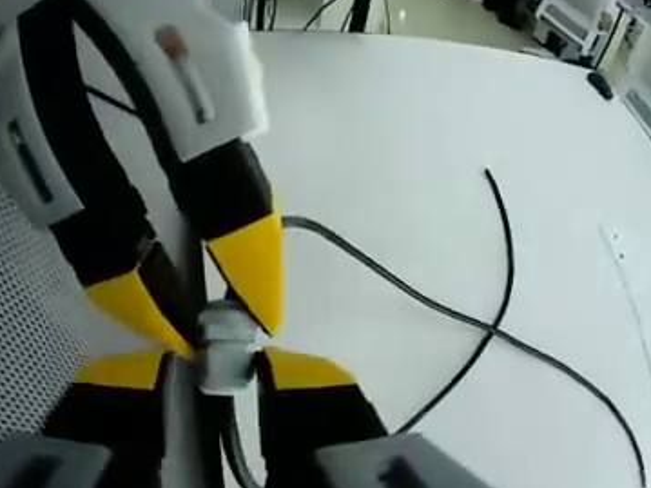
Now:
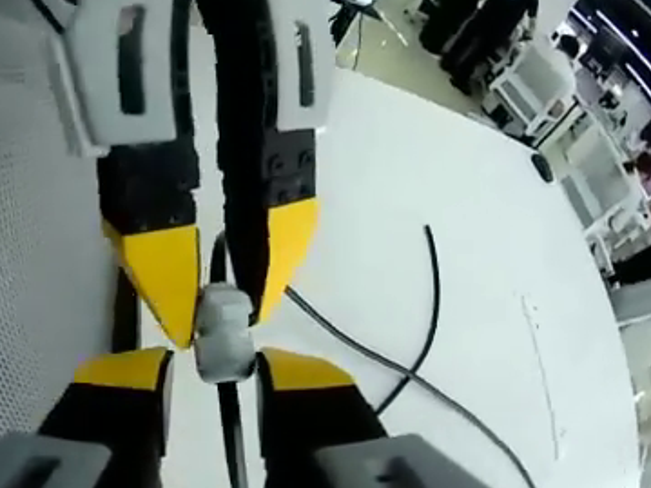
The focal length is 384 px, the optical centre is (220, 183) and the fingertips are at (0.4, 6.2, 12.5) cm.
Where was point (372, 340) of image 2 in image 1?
[448, 297]
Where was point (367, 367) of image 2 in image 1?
[445, 328]
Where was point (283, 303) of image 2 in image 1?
[351, 273]
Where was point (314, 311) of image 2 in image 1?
[382, 276]
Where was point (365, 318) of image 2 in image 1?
[436, 275]
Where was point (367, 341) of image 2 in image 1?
[443, 299]
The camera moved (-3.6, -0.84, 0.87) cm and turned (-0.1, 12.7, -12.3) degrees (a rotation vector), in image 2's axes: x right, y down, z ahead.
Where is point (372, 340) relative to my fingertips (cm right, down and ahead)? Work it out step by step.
Same point in image 1: (448, 297)
Lens distortion: too large to triangulate
Estimated depth ≈ 32.8 cm
Right of the camera ≈ 14.7 cm
Down from the camera ≈ 15.1 cm
From the fingertips = (right, down, depth) − fingertips = (14.7, 15.1, 32.8) − (0.4, 6.2, 12.5) = (14.3, 8.9, 20.3) cm
Between the fingers? no
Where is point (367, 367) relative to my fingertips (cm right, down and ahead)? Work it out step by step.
Same point in image 1: (445, 328)
Lens distortion: too large to triangulate
Estimated depth ≈ 30.8 cm
Right of the camera ≈ 13.6 cm
Down from the camera ≈ 17.0 cm
From the fingertips = (right, down, depth) − fingertips = (13.6, 17.0, 30.8) − (0.4, 6.2, 12.5) = (13.2, 10.8, 18.3) cm
Between the fingers? no
